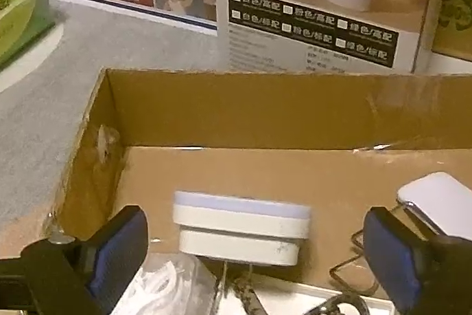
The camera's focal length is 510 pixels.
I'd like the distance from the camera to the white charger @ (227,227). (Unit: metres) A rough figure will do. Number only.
0.22

